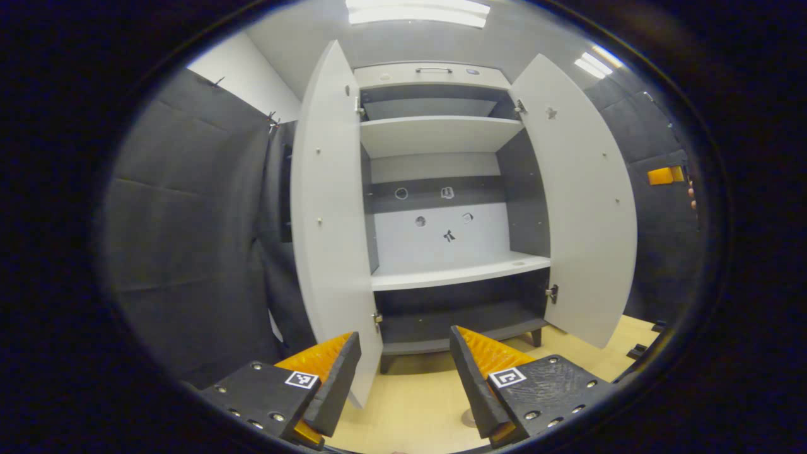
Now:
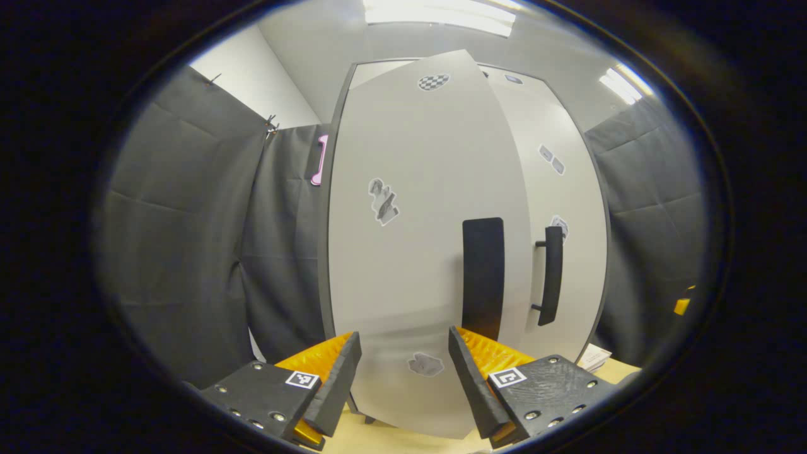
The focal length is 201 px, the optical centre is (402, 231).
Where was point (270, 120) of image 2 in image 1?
[271, 116]
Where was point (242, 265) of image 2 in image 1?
[259, 241]
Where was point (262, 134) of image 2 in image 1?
[266, 128]
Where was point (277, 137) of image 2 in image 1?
[280, 130]
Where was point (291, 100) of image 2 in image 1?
[286, 98]
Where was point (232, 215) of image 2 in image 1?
[248, 199]
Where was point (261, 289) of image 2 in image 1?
[278, 261]
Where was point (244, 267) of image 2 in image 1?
[261, 242]
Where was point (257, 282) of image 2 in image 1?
[274, 254]
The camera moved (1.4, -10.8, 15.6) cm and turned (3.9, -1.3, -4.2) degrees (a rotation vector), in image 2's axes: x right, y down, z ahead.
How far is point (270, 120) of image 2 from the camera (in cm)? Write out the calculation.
Same point in image 1: (271, 116)
Lens distortion: too large to triangulate
Depth ≈ 90.6 cm
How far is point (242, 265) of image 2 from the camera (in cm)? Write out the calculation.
Same point in image 1: (259, 241)
Lens distortion: too large to triangulate
Depth ≈ 68.5 cm
